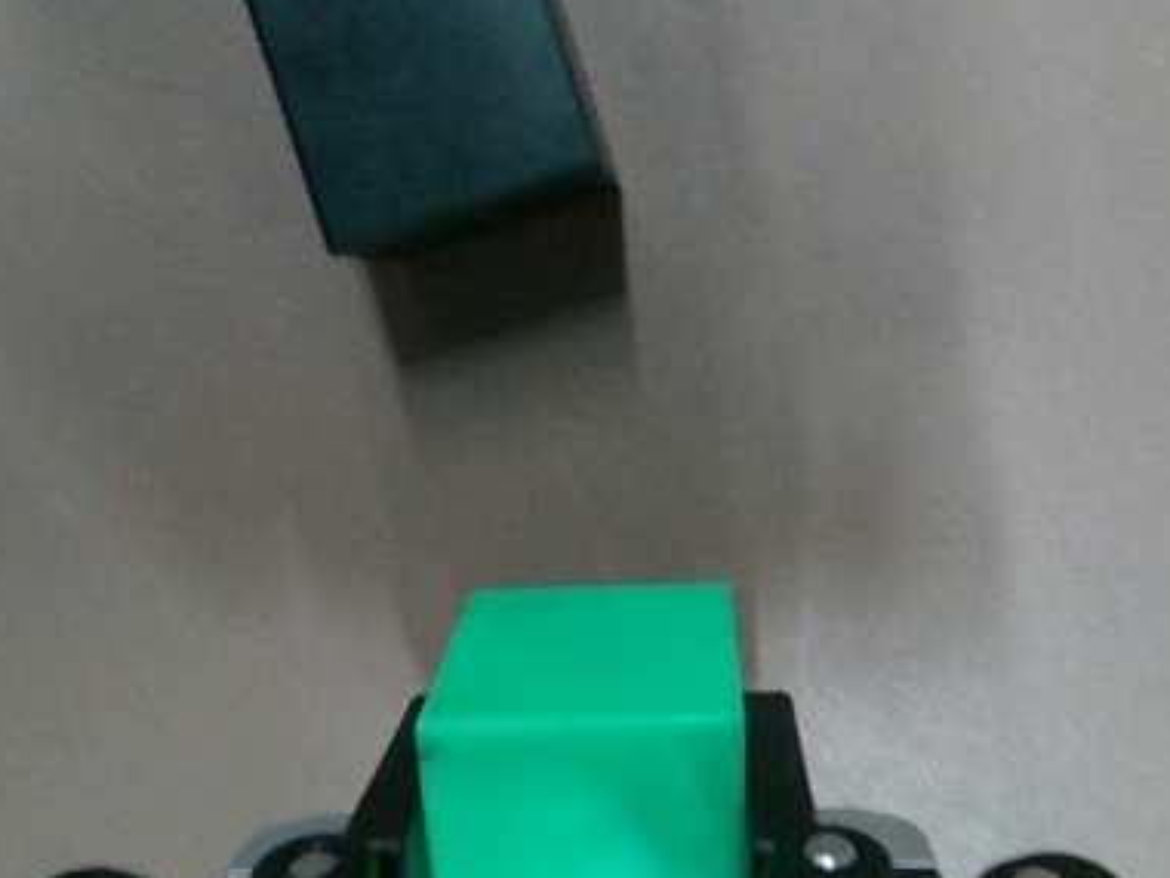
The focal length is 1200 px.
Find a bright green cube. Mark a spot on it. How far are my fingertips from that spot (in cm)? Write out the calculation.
Where the fingertips would meet: pixel (600, 756), depth ≈ 16.4 cm
Bright green cube: pixel (586, 710), depth ≈ 12.7 cm
Ahead = object depth - fingertip depth = 12.7 - 16.4 = -3.7 cm
Right of the fingertips ≈ 0.1 cm
Down from the fingertips ≈ -1.9 cm
Total distance = √(ahead² + right² + down²) = √((-3.7)² + 0.1² + (-1.9)²) = 4.2 cm
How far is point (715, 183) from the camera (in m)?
0.174
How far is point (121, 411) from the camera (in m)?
0.179
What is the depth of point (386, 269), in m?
0.176
